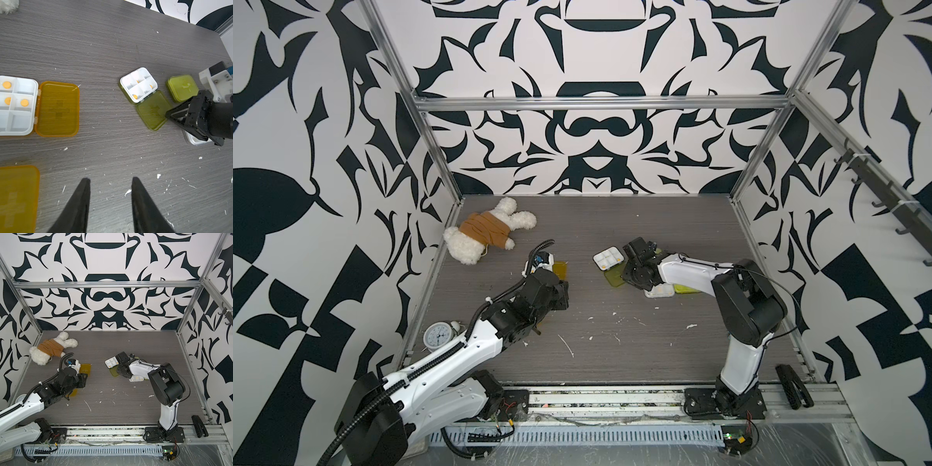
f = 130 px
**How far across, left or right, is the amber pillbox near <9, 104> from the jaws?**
16.0 cm to the left

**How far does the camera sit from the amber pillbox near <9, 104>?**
~21.1 cm

